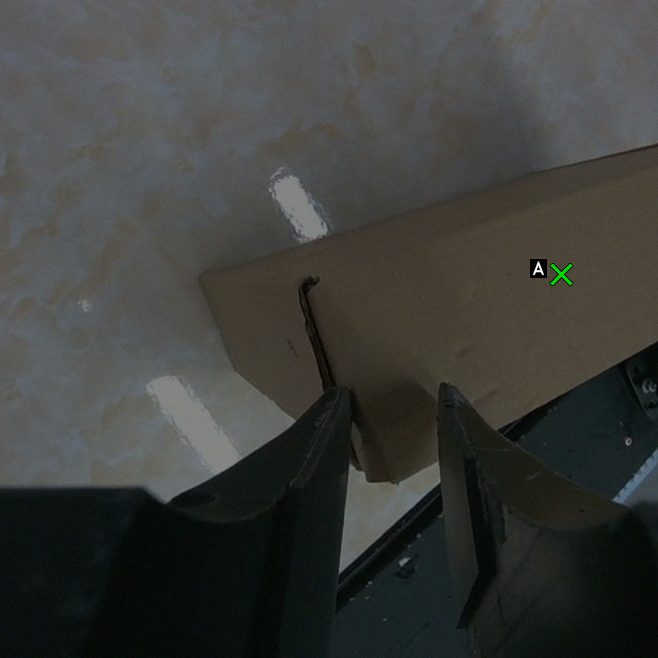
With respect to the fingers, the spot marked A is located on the right.
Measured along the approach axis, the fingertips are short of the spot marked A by 0.047 meters.
